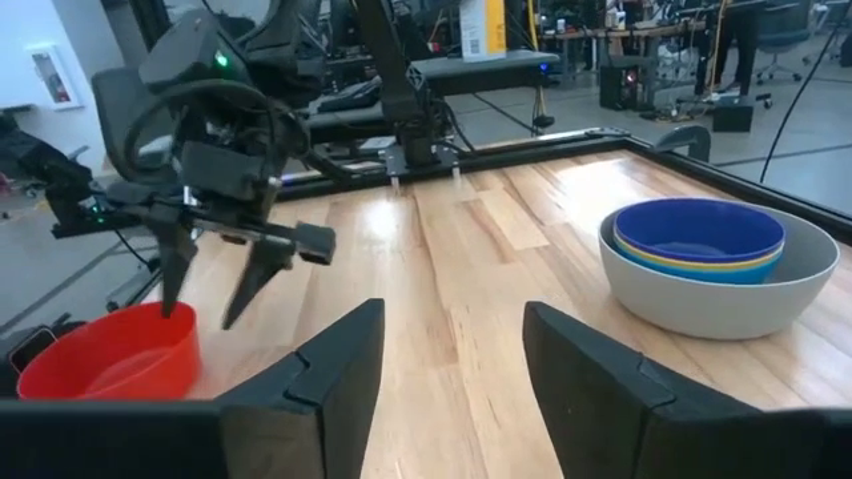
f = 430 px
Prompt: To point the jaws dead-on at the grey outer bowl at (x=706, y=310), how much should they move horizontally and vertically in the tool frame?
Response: The gripper should go 0.188 m right and 0.095 m down.

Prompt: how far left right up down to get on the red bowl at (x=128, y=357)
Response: Adjust 0.275 m left and 0.177 m down.

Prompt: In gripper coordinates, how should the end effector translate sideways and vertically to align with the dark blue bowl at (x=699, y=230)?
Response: In the gripper frame, pointing the fingers straight at the dark blue bowl at (x=699, y=230) calls for a shift of 0.249 m right and 0.076 m down.

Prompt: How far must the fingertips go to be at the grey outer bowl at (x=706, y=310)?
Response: Something like 0.270 m.

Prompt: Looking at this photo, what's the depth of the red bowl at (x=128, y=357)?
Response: The depth is 0.385 m.

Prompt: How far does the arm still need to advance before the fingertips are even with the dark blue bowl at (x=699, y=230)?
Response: I'd say 0.284 m.

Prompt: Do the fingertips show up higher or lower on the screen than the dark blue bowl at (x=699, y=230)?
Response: The fingertips are lower in the picture.

